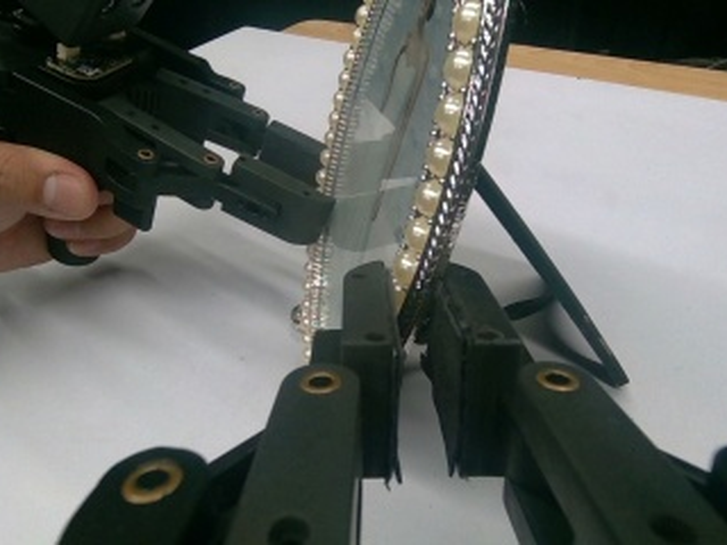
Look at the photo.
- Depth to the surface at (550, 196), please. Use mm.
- About 277 millimetres
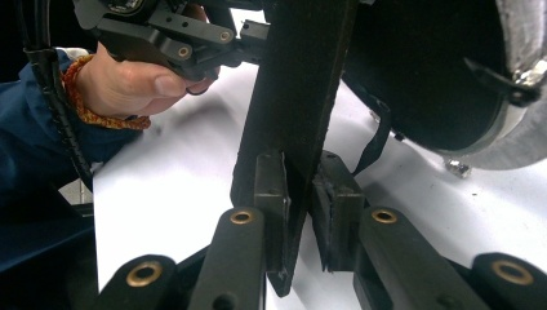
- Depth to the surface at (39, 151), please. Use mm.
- About 264 millimetres
